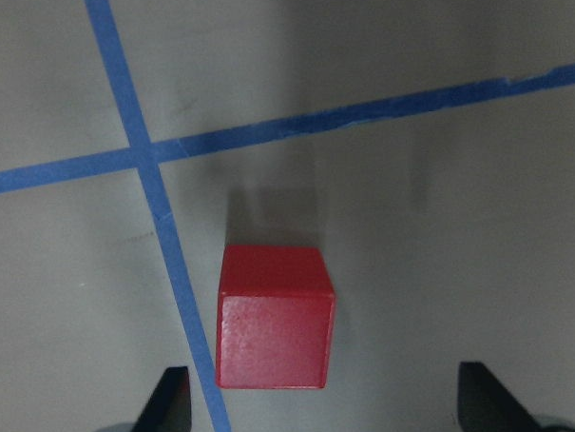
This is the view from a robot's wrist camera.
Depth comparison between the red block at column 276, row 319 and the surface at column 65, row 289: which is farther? the surface at column 65, row 289
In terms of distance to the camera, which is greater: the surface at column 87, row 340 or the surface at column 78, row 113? the surface at column 87, row 340
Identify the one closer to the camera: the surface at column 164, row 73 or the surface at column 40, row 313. the surface at column 164, row 73
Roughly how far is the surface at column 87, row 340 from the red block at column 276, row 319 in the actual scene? 0.115 metres
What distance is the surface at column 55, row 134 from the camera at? 0.202 metres
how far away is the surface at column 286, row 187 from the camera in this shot 0.218 metres
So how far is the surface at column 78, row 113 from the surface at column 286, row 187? 0.102 metres
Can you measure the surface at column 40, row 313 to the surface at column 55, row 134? 0.095 metres
